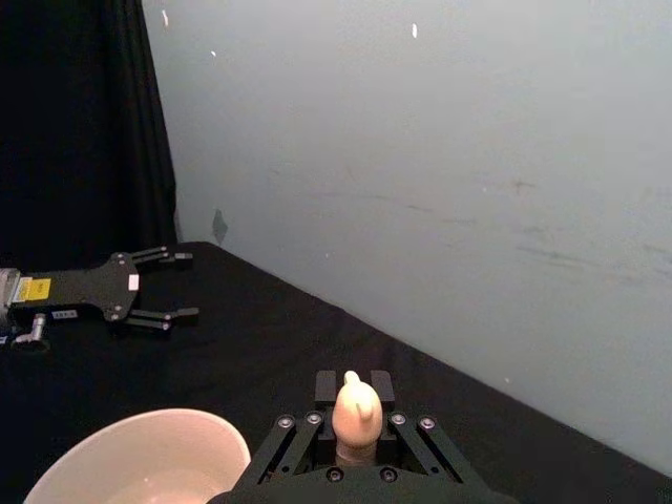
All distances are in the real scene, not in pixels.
> So how far is pixel [618, 236] from pixel [160, 240]? No need to be exact.
0.93 metres
> What is the Euclidean distance between pixel [51, 386] and pixel [251, 355]? No need to be exact.
0.22 metres
> distance from camera to pixel [251, 355]? No need to be exact.
0.50 metres
> Distance of pixel [234, 443] from the lens? No need to be exact.
0.28 metres
> Tell me the distance from the viewpoint to pixel [160, 240]. No need to be exact.
0.99 metres
> Give me the depth of pixel [536, 486]. No need to be exact.
0.32 metres
